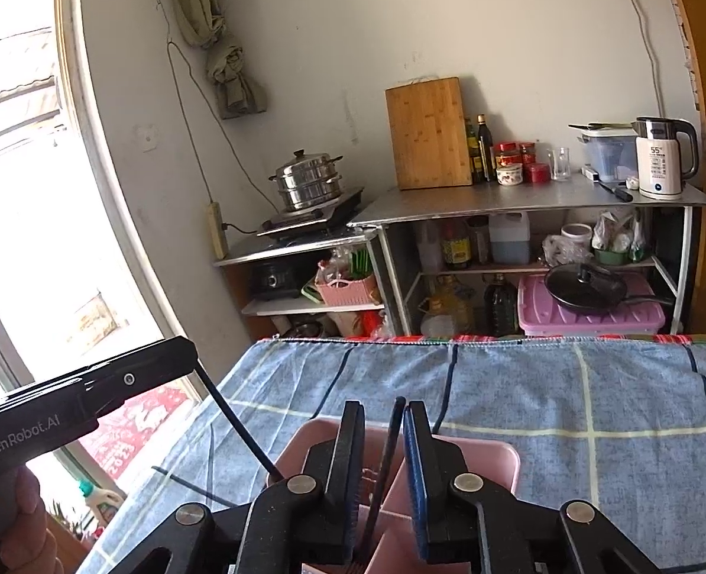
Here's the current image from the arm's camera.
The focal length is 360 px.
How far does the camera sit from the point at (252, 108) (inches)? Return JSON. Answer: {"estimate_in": 59.9}
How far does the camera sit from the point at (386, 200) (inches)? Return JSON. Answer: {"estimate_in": 53.1}
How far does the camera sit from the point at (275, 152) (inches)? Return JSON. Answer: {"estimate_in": 64.9}
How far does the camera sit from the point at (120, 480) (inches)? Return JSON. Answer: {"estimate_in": 48.8}
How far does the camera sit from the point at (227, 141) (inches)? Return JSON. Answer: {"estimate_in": 58.8}
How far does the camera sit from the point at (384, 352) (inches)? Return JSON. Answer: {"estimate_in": 20.3}
